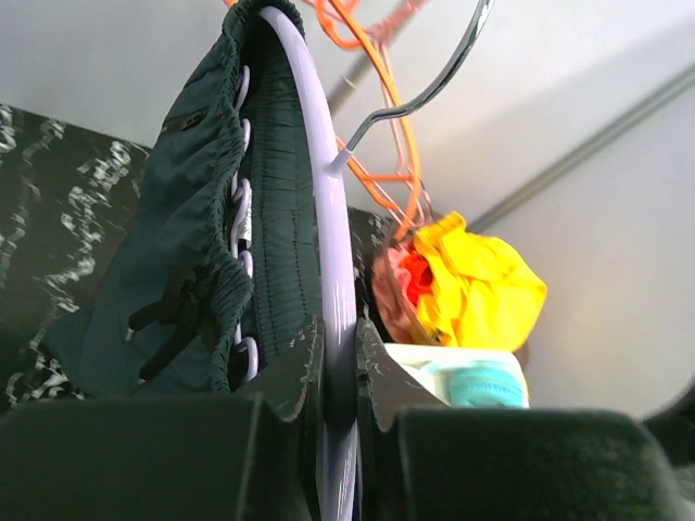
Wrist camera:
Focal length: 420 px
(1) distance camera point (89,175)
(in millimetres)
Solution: 671
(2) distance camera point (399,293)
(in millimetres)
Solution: 816
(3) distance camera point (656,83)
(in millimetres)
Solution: 839
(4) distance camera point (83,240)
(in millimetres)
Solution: 614
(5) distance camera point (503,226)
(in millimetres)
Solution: 1133
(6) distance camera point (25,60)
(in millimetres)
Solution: 594
